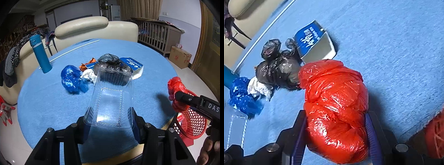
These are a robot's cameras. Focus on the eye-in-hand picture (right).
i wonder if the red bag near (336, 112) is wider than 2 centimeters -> yes
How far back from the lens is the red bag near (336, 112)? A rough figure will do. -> approximately 10 centimeters
